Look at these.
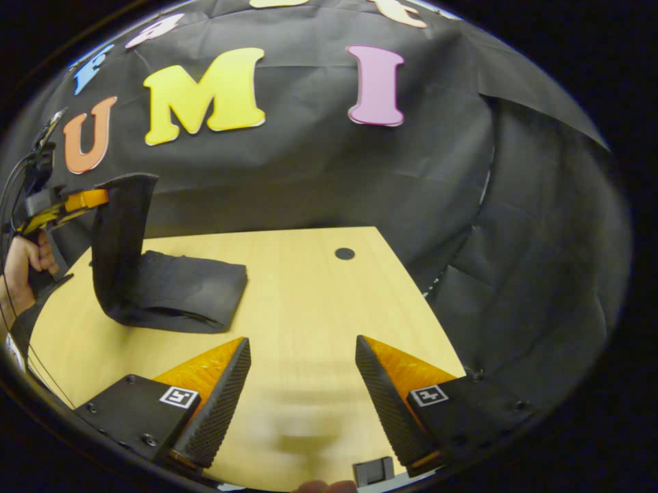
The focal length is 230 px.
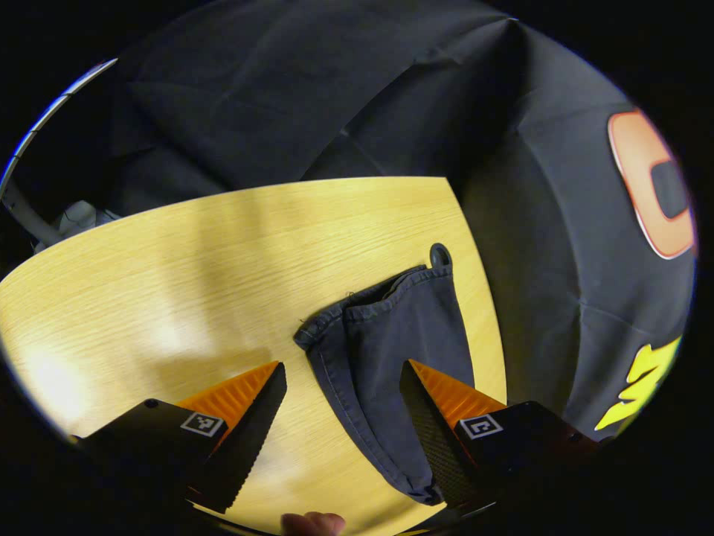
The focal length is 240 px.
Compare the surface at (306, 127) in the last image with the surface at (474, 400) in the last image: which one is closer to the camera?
The surface at (474, 400) in the last image
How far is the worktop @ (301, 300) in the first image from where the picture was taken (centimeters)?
44.5 centimeters
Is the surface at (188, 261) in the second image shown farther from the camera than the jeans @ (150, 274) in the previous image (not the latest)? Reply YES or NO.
NO
